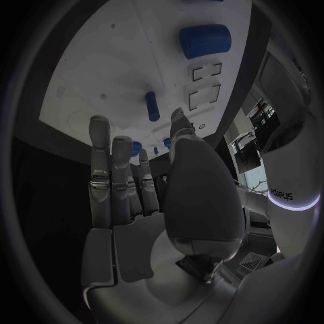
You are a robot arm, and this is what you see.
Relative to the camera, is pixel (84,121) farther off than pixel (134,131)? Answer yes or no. No.
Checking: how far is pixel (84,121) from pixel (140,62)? 0.137 meters.
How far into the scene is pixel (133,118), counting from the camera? 0.163 meters.
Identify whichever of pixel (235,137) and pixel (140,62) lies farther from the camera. Pixel (235,137).
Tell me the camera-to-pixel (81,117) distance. 0.124 meters.
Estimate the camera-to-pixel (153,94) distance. 0.126 meters.
